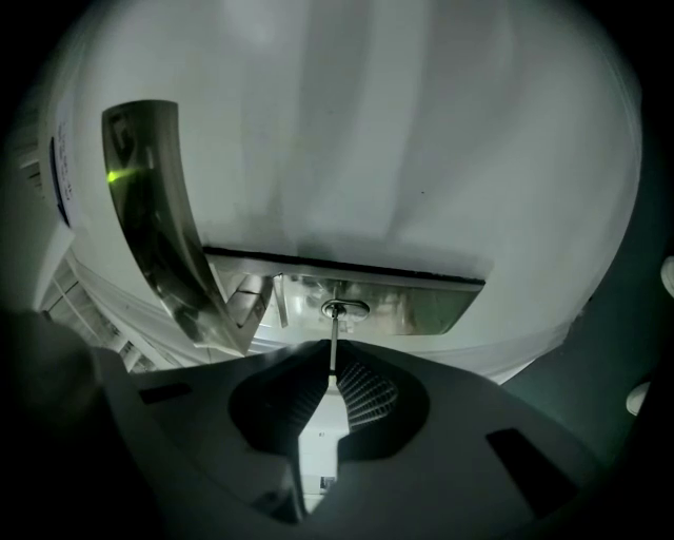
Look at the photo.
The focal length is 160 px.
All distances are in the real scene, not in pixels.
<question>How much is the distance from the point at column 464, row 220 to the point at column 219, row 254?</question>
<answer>8 in</answer>
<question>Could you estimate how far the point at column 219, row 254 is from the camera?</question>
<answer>5 in</answer>
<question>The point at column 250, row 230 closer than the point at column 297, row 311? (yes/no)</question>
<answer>Yes</answer>
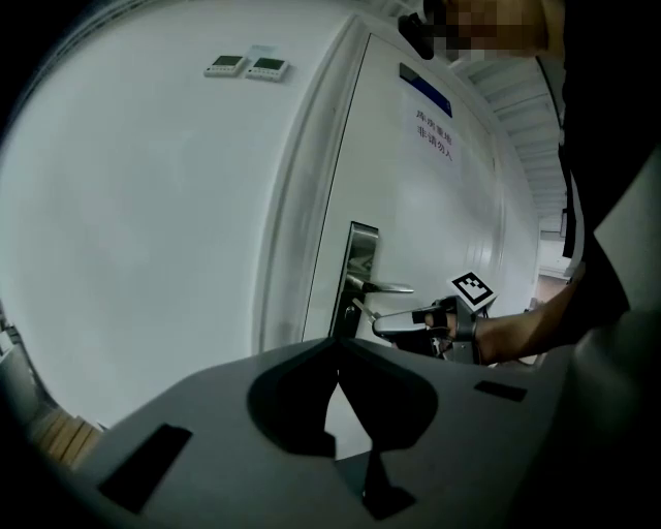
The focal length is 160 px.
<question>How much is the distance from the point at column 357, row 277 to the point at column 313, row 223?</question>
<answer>6 in</answer>
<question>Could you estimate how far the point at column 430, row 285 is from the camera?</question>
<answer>18 in</answer>
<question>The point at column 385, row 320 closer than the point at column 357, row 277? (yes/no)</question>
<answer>Yes</answer>
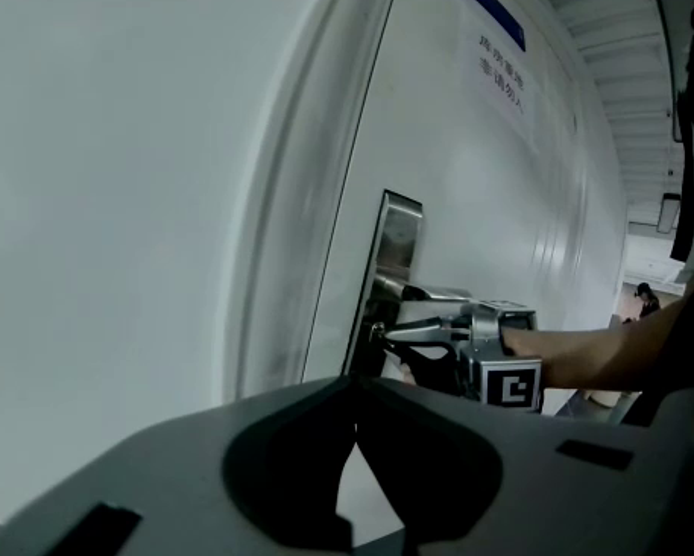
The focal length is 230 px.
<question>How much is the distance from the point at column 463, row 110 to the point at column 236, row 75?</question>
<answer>15 in</answer>
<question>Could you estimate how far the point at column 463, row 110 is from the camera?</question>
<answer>13 in</answer>
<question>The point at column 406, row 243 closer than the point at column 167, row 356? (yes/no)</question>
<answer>No</answer>
